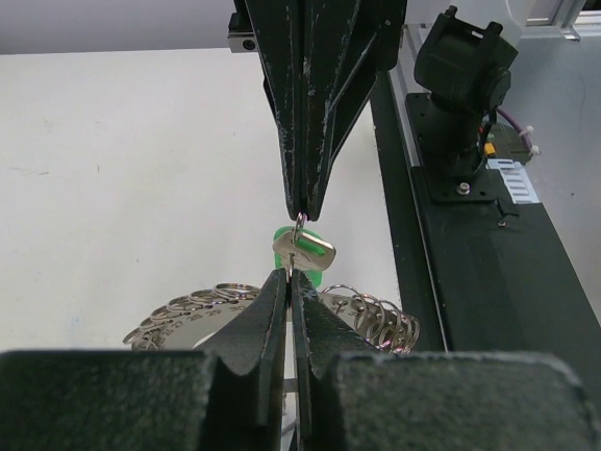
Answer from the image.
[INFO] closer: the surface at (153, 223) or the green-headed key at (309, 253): the green-headed key at (309, 253)
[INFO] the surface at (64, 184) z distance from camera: 48.2 cm
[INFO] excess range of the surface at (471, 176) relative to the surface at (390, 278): 6.4 cm
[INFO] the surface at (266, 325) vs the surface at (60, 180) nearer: the surface at (266, 325)
